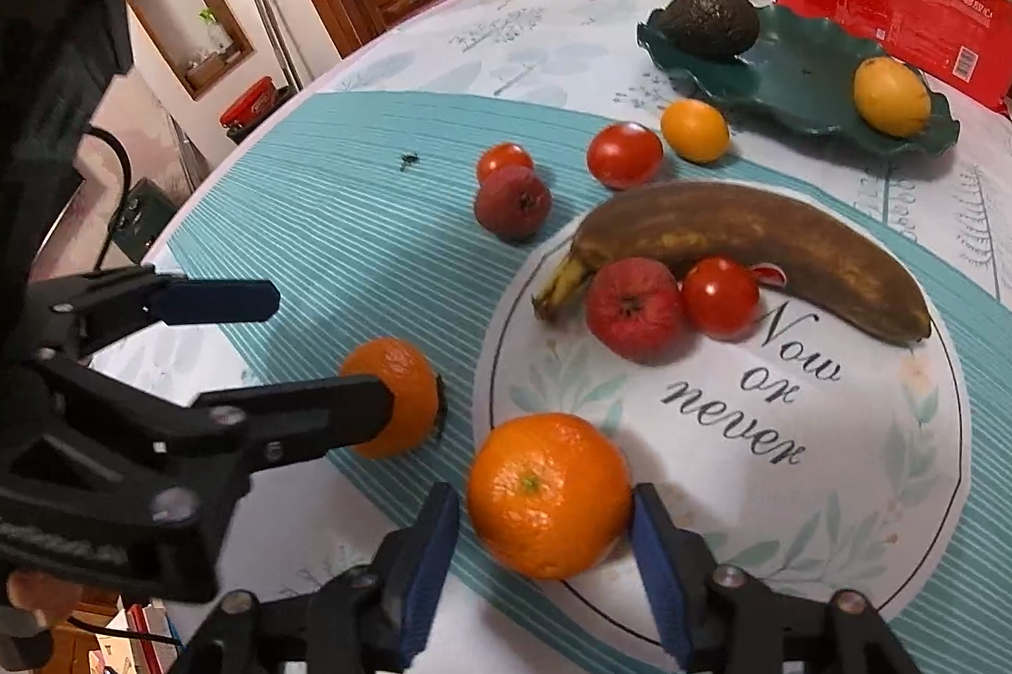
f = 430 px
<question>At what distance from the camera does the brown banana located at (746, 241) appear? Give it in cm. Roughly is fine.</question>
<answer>The depth is 13 cm.</answer>
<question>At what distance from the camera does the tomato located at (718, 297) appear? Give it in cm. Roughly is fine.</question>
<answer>The depth is 13 cm.</answer>
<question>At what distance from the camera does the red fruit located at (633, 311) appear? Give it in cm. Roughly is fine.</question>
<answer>The depth is 13 cm.</answer>
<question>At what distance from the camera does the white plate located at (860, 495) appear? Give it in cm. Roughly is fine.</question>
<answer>The depth is 11 cm.</answer>
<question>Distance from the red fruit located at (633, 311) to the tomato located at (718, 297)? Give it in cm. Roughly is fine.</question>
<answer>Around 3 cm, point to point.</answer>
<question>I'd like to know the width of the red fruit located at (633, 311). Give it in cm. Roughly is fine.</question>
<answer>I'd estimate 3 cm.</answer>
